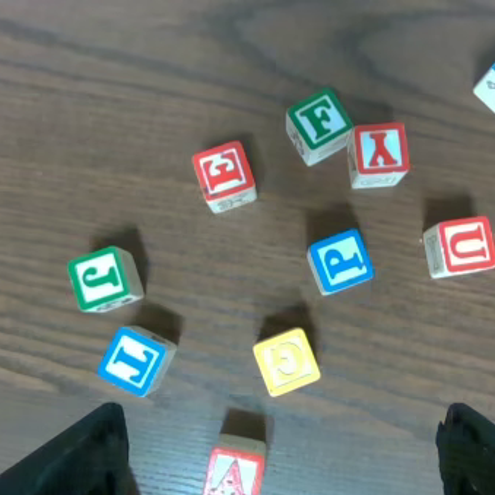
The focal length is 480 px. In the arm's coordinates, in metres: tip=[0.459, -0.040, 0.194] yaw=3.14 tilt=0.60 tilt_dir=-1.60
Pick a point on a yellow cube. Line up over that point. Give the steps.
Yellow cube: at (284, 355)
Going straight down, the gripper lands at: (270, 368)
Offset right in the image ≈ 0.007 m
Offset up in the image ≈ 0.008 m
Image right, in the arm's axes = (cos(yaw), sin(yaw)) = (cos(3.14), sin(3.14)) = (-1.000, 0.002)
Image up, in the arm's axes = (-sin(yaw), cos(yaw)) = (-0.002, -1.000)
Move = offset right × image right + offset up × image up = 0.007 × (-1.000, 0.002) + 0.008 × (-0.002, -1.000) = (-0.007, -0.008) m
Goal = tip + move = (0.459, -0.040) + (-0.007, -0.008) = (0.452, -0.048) m
Distance to move = √((-0.007)² + (-0.008)²) = 0.011 m
Lined up already (within 0.02 m)? 0.011 < 0.02, so yes
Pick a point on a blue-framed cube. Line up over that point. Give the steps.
Blue-framed cube: at (339, 257)
Going straight down, the gripper lands at: (270, 368)
Offset right in the image ≈ 0.038 m
Offset up in the image ≈ 0.062 m
Image right, in the arm's axes = (cos(yaw), sin(yaw)) = (cos(3.14), sin(3.14)) = (-1.000, 0.002)
Image up, in the arm's axes = (-sin(yaw), cos(yaw)) = (-0.002, -1.000)
Move = offset right × image right + offset up × image up = 0.038 × (-1.000, 0.002) + 0.062 × (-0.002, -1.000) = (-0.038, -0.062) m
Goal = tip + move = (0.459, -0.040) + (-0.038, -0.062) = (0.421, -0.102) m
Distance to move = √((-0.038)² + (-0.062)²) = 0.073 m
Lined up already (within 0.02 m)? 0.073 ≥ 0.02, so no
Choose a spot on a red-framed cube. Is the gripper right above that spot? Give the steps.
Red-framed cube: at (222, 167)
Going straight down, the gripper lands at: (270, 368)
Offset right in the image ≈ -0.029 m
Offset up in the image ≈ 0.115 m
Image right, in the arm's axes = (cos(yaw), sin(yaw)) = (cos(3.14), sin(3.14)) = (-1.000, 0.002)
Image up, in the arm's axes = (-sin(yaw), cos(yaw)) = (-0.002, -1.000)
Move = offset right × image right + offset up × image up = -0.029 × (-1.000, 0.002) + 0.115 × (-0.002, -1.000) = (0.029, -0.115) m
Goal = tip + move = (0.459, -0.040) + (0.029, -0.115) = (0.488, -0.155) m
Distance to move = √(0.029² + (-0.115)²) = 0.119 m
Lined up (within 0.02 m)? 0.119 ≥ 0.02, so no
